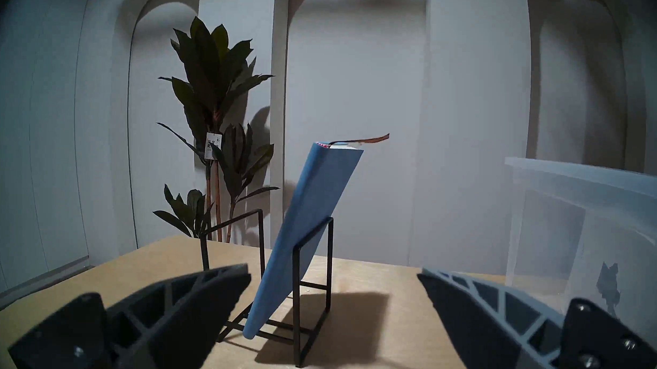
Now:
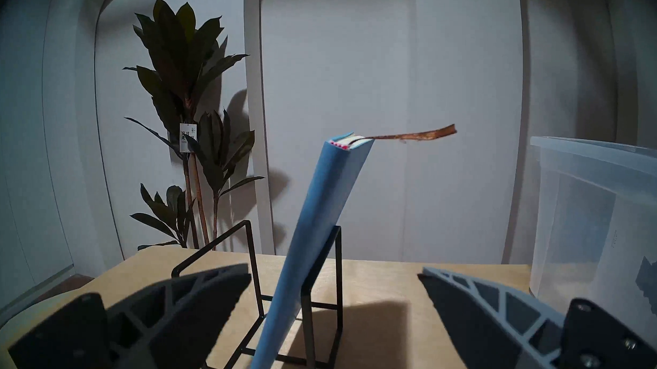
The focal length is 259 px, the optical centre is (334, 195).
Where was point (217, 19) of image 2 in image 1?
[247, 41]
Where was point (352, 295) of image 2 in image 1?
[343, 285]
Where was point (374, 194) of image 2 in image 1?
[382, 212]
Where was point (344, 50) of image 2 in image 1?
[362, 75]
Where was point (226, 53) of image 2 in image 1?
[254, 73]
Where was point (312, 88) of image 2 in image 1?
[330, 109]
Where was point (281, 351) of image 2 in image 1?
[274, 317]
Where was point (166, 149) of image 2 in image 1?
[191, 155]
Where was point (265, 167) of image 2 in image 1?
[281, 179]
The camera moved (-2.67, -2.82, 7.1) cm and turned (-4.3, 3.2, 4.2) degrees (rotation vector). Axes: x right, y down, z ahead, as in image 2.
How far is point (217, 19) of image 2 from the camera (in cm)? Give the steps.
Same point in image 1: (247, 41)
Lens distortion: too large to triangulate
Estimated depth ~ 88.6 cm
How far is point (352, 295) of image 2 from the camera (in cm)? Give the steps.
Same point in image 1: (343, 285)
Lens distortion: small
Without the rotation = (343, 285) rotated by (4.3, -3.2, -4.2) degrees = (334, 263)
Disparity in y = 263 - 295 = -32 px
Pixels from centre = 263 - 195 = 68 px
Depth = (focal length * move down - pixels from centre * move ahead) / disparity = (259 * (-2.82) - 68 * 7.1) / (-32) = (-730.38 - 482.8) / (-32) = -1213.18 / (-32) = 37.9 cm
